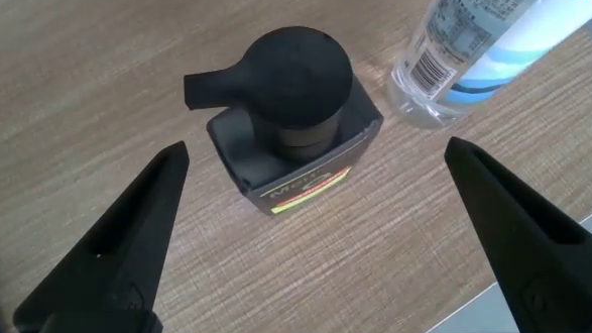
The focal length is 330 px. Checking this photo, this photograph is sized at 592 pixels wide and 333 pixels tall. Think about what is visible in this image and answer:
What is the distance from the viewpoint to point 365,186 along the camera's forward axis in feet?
0.704

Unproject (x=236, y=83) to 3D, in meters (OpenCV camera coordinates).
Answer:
(-0.016, -0.023, 0.089)

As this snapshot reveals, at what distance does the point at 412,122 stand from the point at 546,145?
0.307ft

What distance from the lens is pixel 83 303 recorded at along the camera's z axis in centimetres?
6.1

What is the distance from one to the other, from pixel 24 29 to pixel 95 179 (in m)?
0.141

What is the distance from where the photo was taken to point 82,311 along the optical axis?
0.059 meters

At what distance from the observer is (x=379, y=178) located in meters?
0.216

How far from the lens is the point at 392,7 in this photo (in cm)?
24.6

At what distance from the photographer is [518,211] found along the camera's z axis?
82 millimetres

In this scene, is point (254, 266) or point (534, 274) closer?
point (534, 274)

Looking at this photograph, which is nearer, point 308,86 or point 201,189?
point 308,86

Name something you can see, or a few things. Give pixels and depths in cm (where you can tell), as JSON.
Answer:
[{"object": "clear water bottle", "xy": [478, 39]}, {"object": "round black cap", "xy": [292, 84], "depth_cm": 8.8}]

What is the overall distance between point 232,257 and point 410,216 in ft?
0.382

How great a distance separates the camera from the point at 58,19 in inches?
9.75

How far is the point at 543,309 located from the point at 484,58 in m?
0.106

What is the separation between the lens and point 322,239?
207 millimetres

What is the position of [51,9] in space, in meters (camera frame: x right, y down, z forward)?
(-0.193, -0.124, 0.251)

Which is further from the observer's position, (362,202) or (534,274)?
(362,202)
